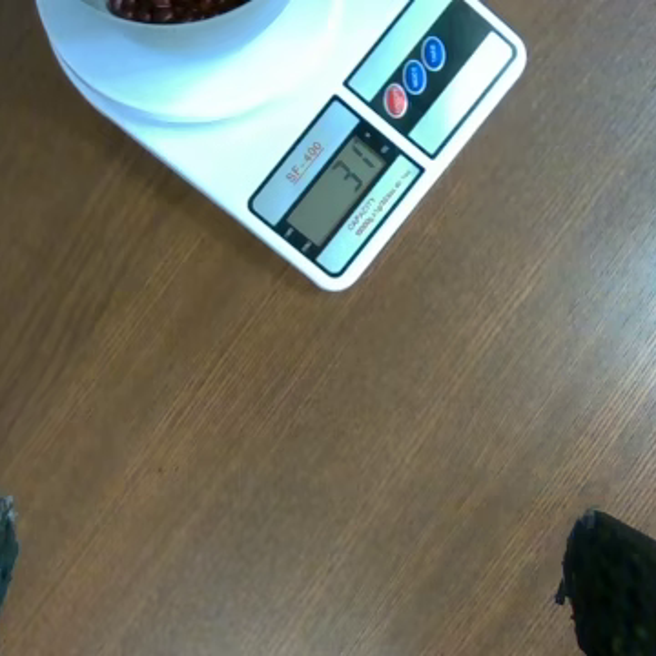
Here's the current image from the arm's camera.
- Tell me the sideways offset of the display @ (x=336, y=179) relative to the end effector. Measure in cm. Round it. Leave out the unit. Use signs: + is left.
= -2
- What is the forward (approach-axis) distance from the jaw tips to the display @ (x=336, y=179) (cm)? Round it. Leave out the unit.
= 21
